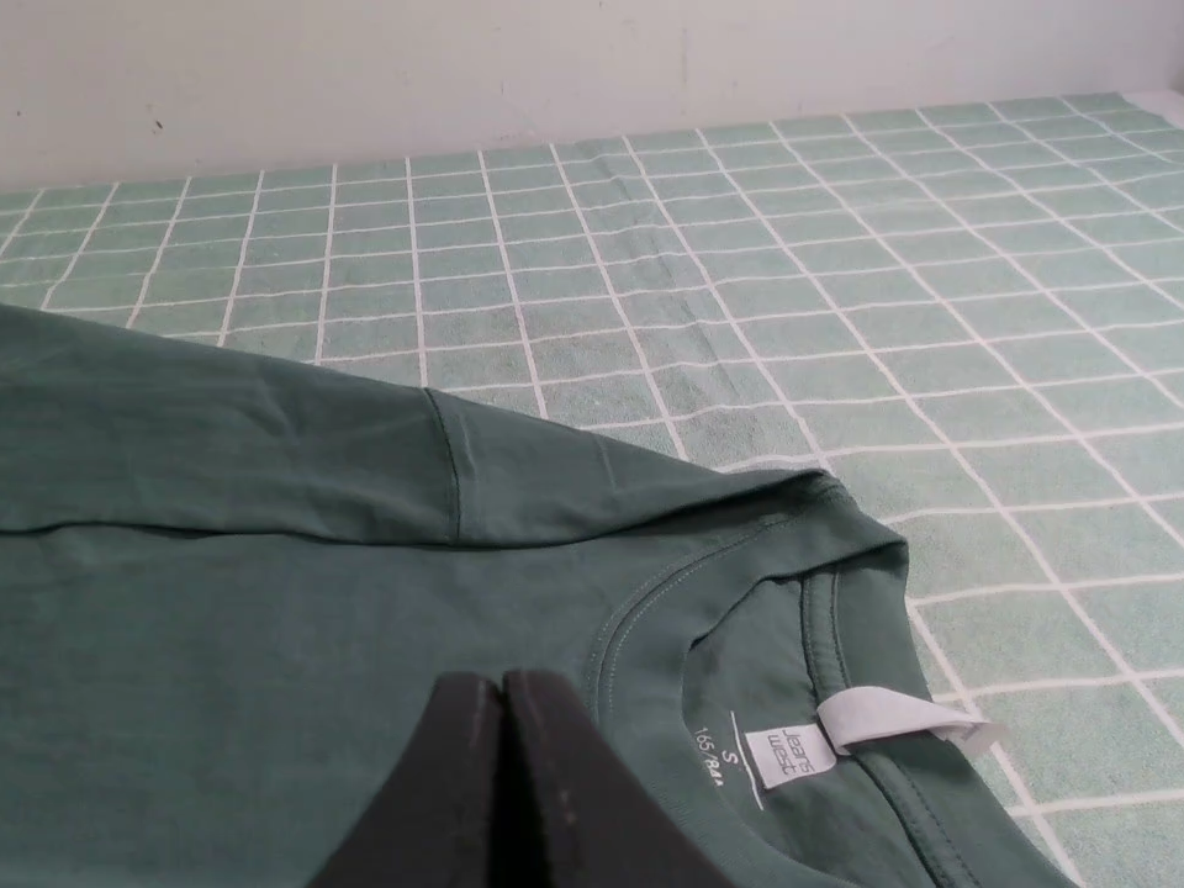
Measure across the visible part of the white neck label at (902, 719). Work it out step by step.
Real span ≈ 4.5 cm
Endpoints: (820, 717), (986, 722)
Apparent span = √((986 − 820)² + (722 − 717)²) = 166 px
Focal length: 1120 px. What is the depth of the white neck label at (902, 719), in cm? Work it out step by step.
Distance = focal length × real span ÷ apparent span = 1120 × 4.5 ÷ 166 = 30.4 cm
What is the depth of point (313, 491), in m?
0.417
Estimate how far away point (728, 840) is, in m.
0.283
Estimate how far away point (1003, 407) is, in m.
0.441
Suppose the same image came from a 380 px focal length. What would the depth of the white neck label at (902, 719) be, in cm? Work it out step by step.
Distance = focal length × real span ÷ apparent span = 380 × 4.5 ÷ 166 = 10.3 cm
